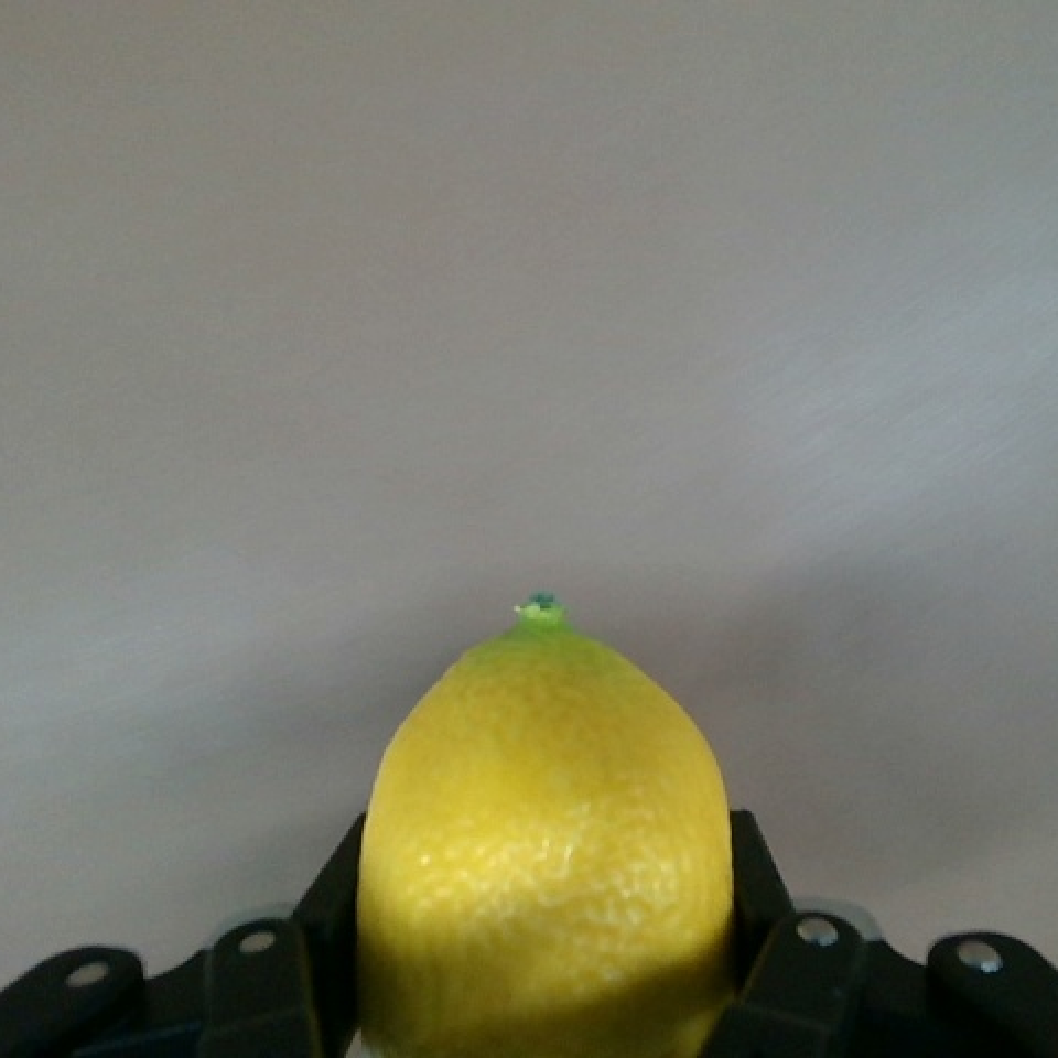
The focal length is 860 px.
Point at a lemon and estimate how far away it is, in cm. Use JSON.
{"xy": [547, 860], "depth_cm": 12.0}
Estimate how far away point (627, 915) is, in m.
0.119
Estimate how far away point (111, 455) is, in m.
0.254
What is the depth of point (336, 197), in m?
0.244
